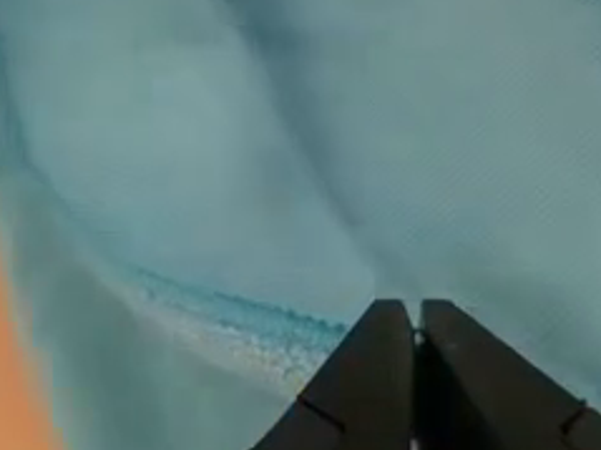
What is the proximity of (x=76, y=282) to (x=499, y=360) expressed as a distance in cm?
19.5

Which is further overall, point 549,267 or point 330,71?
point 330,71

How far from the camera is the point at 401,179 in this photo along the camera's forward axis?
216 millimetres

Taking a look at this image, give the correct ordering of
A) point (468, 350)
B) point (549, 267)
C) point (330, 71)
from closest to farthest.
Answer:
point (468, 350) → point (549, 267) → point (330, 71)

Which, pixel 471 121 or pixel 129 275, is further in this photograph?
pixel 129 275

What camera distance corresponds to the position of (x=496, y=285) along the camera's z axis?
0.639 ft

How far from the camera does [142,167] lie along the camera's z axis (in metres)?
0.247

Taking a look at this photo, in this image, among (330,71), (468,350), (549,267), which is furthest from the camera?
(330,71)

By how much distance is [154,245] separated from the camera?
0.239 metres

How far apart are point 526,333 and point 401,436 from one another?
0.127 meters

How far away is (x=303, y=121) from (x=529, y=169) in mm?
70

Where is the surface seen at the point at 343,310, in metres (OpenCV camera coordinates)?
(0.011, 0.022, 0.210)

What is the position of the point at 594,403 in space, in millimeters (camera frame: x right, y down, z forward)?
(65, 39, 176)

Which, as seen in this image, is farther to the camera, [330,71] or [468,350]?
[330,71]

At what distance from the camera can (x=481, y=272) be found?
0.198 m

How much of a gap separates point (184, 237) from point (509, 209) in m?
0.093

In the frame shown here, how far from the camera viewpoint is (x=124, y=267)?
0.243 metres

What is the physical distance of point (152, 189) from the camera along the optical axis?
24.4 cm

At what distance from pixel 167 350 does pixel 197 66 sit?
8.6cm

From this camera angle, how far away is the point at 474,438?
0.072m

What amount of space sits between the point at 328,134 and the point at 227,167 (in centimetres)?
3.1

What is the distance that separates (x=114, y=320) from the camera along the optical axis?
0.246m

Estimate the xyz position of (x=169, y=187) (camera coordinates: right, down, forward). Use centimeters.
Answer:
(-3.8, -1.1, 24.2)
